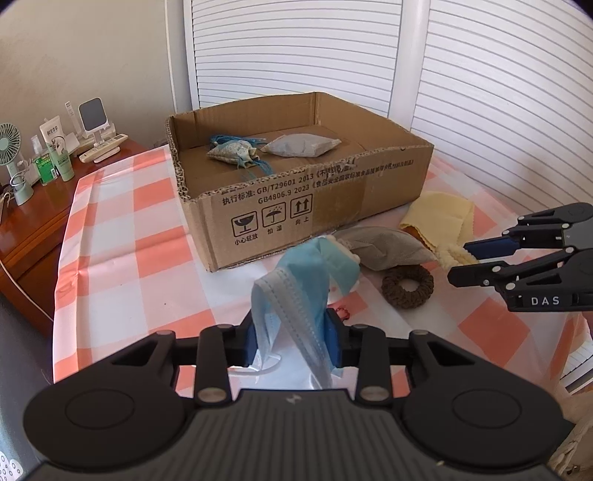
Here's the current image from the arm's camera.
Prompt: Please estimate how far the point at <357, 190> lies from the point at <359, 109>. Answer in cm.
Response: 17.5 centimetres.

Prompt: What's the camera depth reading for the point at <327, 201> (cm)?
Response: 23.3 centimetres.

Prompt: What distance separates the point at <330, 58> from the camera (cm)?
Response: 51.1 centimetres.

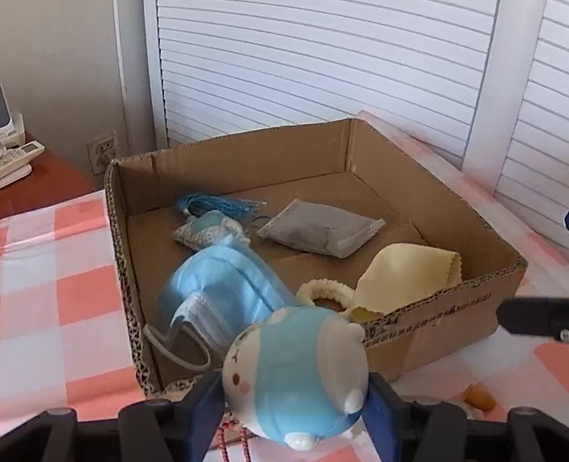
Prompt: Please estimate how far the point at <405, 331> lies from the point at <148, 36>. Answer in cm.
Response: 92.2 centimetres.

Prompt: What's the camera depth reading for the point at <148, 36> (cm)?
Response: 91.9 centimetres.

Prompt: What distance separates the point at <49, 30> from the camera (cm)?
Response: 77.0 centimetres.

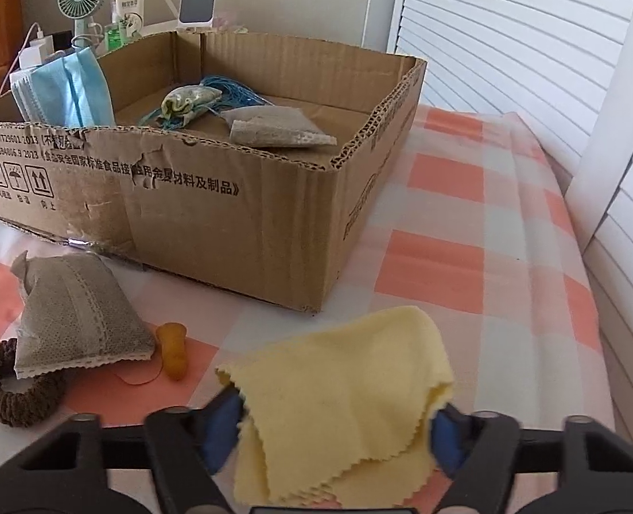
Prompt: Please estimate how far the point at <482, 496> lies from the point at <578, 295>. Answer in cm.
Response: 20.3 centimetres.

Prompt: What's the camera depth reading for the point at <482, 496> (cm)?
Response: 5.7 centimetres.

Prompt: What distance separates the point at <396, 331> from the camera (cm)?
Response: 14.6 centimetres.

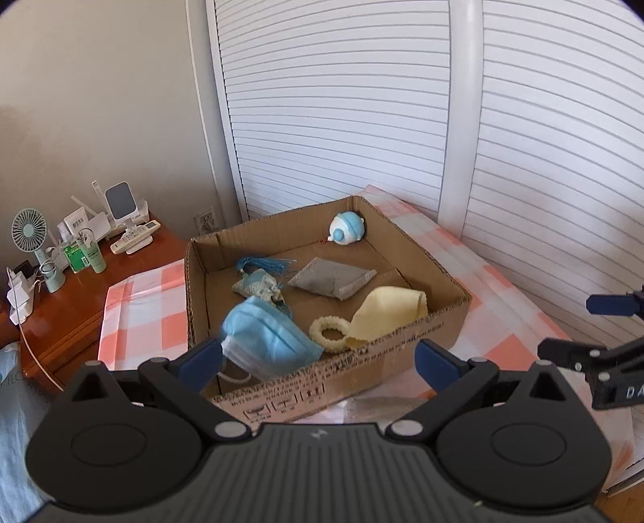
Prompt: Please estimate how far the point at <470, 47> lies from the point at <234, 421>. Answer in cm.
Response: 47.5 centimetres.

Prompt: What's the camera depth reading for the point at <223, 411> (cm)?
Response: 6.7 centimetres.

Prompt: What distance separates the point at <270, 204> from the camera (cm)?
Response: 93.6 centimetres.

